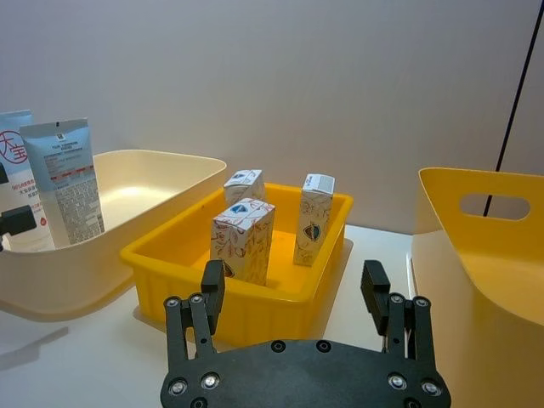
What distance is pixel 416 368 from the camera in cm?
11.2

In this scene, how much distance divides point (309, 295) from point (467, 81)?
349 mm

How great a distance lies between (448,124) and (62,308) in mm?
492

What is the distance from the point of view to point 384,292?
15.4 cm

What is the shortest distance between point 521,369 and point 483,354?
2.0 centimetres

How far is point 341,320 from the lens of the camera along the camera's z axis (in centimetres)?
33.0

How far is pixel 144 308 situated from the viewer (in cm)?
32.3

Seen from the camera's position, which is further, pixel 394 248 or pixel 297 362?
pixel 394 248

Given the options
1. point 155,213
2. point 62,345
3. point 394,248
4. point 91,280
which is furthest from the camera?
point 394,248

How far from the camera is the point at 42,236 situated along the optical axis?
0.416 meters

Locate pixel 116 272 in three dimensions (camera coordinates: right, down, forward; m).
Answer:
(-0.163, 0.072, 0.347)

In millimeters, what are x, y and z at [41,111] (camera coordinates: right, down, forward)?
(-492, -196, 701)

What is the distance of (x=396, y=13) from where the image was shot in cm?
41.3

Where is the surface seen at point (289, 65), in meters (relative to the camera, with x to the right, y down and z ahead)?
(0.023, -0.200, 0.482)

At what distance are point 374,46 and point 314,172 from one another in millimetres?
195

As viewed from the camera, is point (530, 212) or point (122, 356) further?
point (530, 212)

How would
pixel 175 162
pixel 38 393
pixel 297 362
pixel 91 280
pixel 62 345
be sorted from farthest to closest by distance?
pixel 175 162, pixel 91 280, pixel 62 345, pixel 38 393, pixel 297 362

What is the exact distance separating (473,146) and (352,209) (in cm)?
18.6

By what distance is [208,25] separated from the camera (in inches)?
19.76

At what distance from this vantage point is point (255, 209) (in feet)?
1.036

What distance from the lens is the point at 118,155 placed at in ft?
2.037

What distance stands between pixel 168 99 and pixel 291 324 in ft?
1.510
